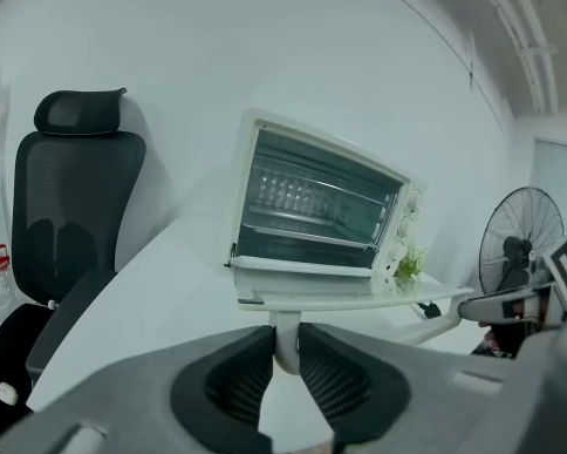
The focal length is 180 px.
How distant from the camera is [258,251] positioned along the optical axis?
0.321 metres

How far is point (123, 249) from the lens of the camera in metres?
0.536

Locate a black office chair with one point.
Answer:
(70,203)

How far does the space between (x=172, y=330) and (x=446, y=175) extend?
53.60 inches

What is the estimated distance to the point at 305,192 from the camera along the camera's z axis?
54.4 centimetres

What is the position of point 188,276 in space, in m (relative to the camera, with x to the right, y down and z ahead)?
(-0.163, 0.082, 0.273)

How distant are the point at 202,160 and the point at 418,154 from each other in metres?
0.967

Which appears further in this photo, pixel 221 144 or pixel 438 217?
pixel 438 217

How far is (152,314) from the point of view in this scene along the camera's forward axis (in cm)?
17.9

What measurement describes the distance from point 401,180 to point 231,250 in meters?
0.366

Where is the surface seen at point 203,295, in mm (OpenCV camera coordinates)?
(-122, 102, 242)

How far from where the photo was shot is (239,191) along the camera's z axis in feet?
0.868

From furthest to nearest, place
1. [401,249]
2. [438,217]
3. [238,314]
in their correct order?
[438,217] > [401,249] > [238,314]

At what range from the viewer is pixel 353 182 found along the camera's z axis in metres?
0.369

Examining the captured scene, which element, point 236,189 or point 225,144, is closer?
point 236,189

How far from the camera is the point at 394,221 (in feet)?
1.158

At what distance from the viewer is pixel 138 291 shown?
204mm

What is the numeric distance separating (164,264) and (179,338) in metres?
0.164
